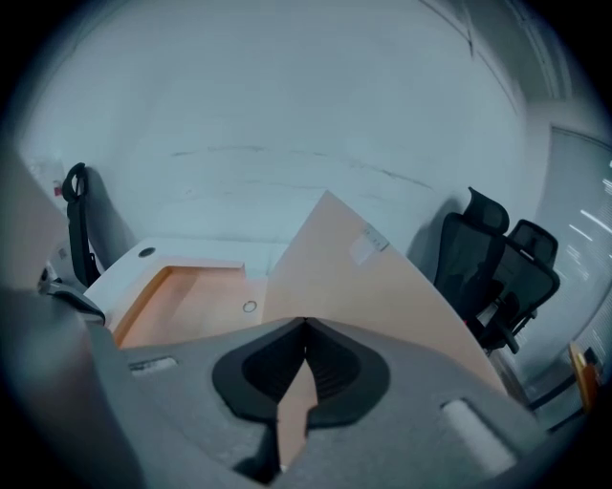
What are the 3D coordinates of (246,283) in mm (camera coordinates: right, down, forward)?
(-145, 95, 319)

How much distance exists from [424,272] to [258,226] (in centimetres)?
97.6

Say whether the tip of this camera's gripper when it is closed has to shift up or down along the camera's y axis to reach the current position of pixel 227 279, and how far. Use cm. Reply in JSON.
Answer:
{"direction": "down", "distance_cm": 3.4}

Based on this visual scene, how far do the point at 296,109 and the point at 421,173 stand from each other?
1.706 ft

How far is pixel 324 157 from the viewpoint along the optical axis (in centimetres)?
41.0

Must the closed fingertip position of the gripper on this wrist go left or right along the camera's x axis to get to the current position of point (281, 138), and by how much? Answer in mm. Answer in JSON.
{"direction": "left", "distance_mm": 70}

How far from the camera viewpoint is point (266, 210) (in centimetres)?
46.8

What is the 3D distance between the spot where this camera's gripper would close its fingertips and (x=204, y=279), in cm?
31.3

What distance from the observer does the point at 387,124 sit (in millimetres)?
368

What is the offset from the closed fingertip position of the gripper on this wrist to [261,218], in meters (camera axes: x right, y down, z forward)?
(-0.151, -0.139, 0.371)

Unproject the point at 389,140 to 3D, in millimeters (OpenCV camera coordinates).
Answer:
(284, -355, 396)

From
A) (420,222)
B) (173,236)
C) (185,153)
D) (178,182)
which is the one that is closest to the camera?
(185,153)

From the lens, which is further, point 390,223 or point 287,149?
point 390,223

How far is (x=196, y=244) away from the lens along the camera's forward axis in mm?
438

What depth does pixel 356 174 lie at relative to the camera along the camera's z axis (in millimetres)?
447

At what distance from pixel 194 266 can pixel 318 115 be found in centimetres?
52.7

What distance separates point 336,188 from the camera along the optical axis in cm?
46.3

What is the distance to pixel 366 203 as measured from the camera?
0.502m

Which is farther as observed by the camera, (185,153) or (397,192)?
(397,192)

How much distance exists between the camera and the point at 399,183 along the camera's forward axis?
1.562 feet

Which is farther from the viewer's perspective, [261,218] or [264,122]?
[261,218]

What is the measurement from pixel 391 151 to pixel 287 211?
429 millimetres

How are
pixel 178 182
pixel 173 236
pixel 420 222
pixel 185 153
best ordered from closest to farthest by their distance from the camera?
pixel 185 153 → pixel 178 182 → pixel 173 236 → pixel 420 222

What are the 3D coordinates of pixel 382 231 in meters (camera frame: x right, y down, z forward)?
(0.315, -0.049, 0.569)

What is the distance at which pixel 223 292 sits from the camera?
292mm

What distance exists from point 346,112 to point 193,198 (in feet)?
1.875

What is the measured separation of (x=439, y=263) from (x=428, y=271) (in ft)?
1.114
